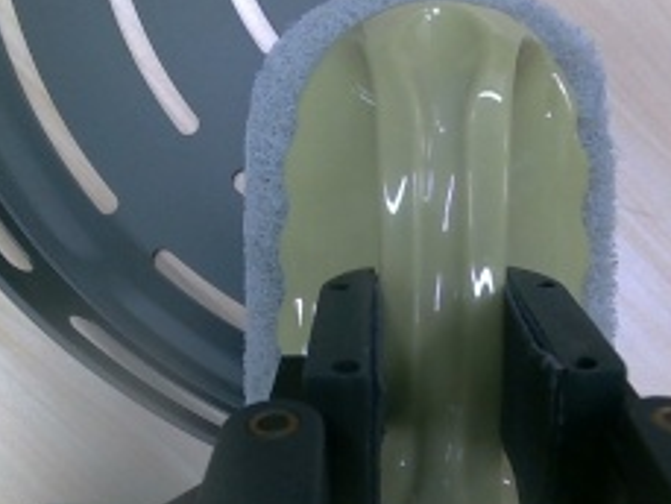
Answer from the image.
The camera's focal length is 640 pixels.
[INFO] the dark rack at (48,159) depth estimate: 233 millimeters
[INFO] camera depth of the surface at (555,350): 78 millimeters
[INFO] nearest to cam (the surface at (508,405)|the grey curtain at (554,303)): not in frame
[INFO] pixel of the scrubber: (426,197)
